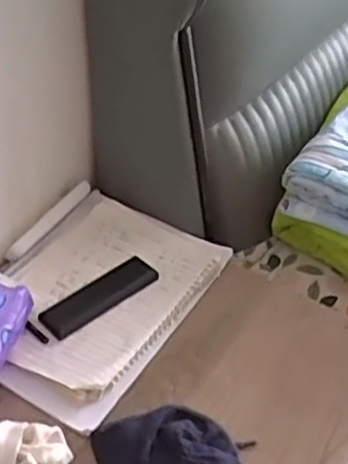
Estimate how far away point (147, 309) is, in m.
0.792
